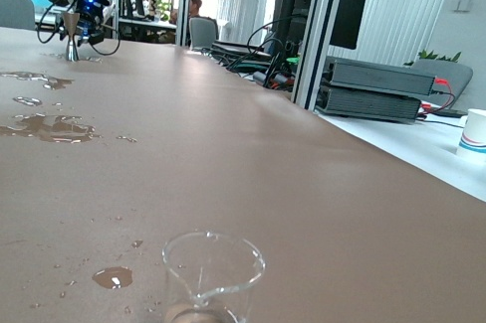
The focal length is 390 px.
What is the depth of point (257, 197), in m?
0.40
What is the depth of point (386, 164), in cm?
56.4
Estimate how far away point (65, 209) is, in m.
0.32
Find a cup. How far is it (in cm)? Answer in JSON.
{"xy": [215, 269], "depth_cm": 27.7}
